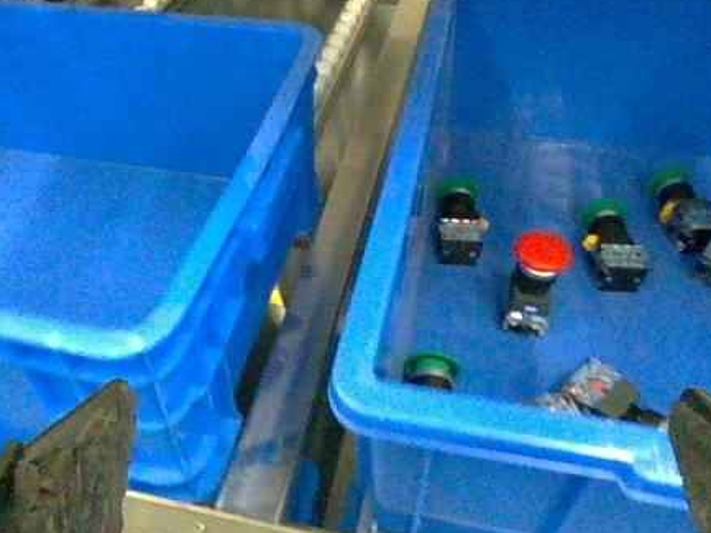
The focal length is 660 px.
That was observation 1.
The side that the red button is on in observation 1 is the right.
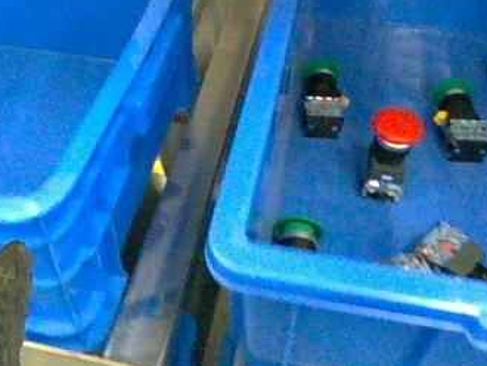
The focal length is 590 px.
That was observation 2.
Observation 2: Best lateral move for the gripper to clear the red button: left.
